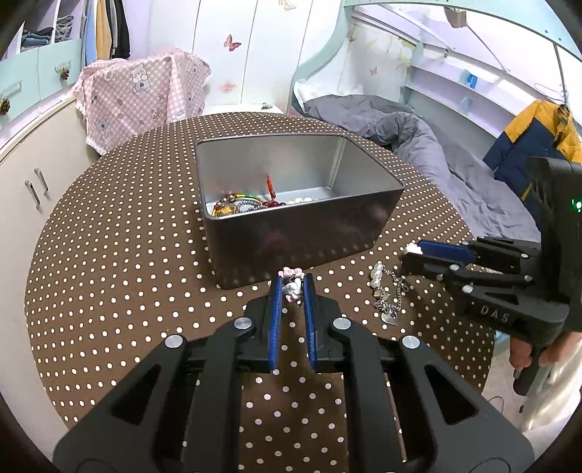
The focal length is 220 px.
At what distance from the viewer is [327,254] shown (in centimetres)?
16.8

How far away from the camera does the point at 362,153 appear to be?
0.623 ft

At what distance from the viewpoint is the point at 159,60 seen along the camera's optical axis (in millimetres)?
593

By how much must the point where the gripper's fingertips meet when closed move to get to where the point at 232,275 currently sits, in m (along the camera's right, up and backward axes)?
(-0.038, 0.003, -0.007)

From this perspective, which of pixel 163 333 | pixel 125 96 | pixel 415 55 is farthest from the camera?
pixel 415 55

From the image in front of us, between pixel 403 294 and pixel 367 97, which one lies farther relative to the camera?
pixel 367 97

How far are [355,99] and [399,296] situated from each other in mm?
1575

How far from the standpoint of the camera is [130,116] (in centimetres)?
69.1

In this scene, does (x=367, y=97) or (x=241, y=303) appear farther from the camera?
(x=367, y=97)

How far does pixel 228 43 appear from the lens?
3.679 ft

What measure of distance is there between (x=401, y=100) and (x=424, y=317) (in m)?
2.316

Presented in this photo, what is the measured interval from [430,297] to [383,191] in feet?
0.355

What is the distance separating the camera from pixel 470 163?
0.926 metres

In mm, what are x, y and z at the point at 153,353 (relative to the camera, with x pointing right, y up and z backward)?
(-45, -41, -54)

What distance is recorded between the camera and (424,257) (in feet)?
0.486

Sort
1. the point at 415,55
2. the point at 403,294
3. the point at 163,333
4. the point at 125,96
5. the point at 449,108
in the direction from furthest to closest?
the point at 415,55 → the point at 449,108 → the point at 125,96 → the point at 403,294 → the point at 163,333

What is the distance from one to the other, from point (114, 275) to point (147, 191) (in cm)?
10.6

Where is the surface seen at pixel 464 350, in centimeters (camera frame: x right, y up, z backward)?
(14.7, -10.7, -12.7)

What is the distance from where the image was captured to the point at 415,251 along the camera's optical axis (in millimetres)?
174

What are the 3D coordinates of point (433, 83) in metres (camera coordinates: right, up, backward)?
(1.231, 1.235, -1.373)

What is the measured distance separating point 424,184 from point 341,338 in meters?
0.338

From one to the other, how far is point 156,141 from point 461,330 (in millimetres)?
448

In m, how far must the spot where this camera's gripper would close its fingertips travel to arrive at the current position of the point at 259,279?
0.033

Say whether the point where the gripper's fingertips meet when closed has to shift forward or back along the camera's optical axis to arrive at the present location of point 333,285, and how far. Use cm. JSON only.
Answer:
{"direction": "forward", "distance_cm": 3.3}

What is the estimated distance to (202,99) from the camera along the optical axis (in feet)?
3.866

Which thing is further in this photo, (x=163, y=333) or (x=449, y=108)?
(x=449, y=108)

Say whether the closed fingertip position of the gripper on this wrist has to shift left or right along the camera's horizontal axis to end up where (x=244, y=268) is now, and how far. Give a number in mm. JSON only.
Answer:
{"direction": "left", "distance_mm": 30}
